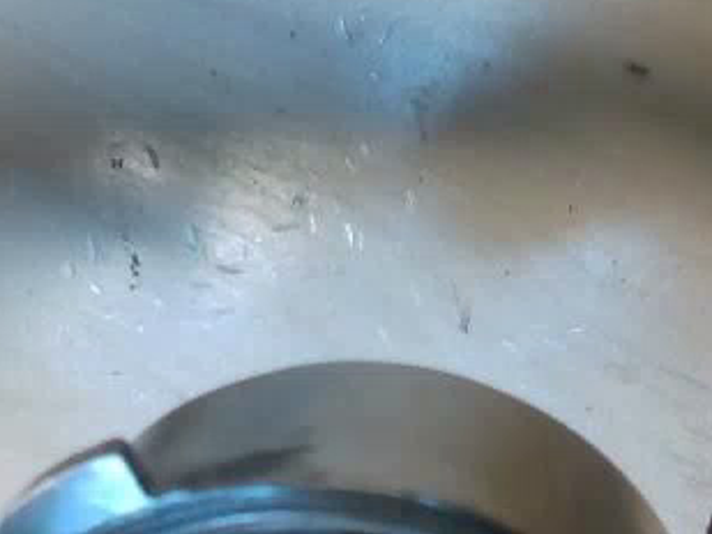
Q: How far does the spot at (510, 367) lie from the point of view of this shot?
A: Roughly 11.2 inches.
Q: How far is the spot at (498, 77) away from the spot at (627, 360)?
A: 2.4 inches
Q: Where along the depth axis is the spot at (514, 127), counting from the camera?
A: 10.8 inches, roughly.
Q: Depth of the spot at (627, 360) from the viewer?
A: It's 11.0 inches away.
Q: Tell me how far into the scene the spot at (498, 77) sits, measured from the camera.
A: That's 10.7 inches.
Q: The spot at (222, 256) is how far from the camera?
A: About 11.4 inches from the camera.
